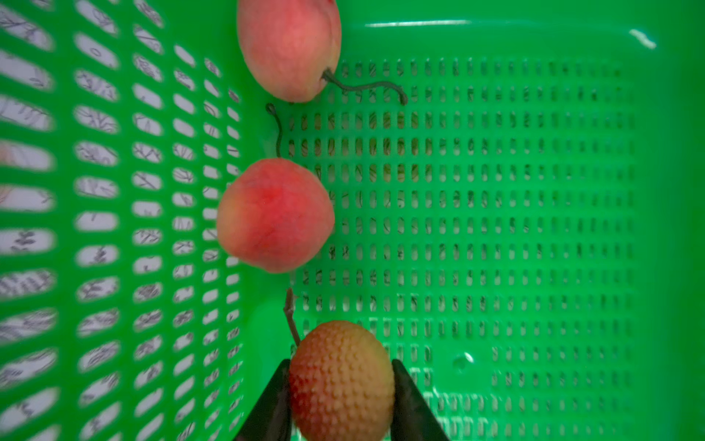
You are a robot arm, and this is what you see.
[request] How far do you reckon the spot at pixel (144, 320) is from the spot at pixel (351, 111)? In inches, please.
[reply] 4.2
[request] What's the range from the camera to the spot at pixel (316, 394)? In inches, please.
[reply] 2.9
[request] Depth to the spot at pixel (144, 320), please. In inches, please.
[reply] 2.8
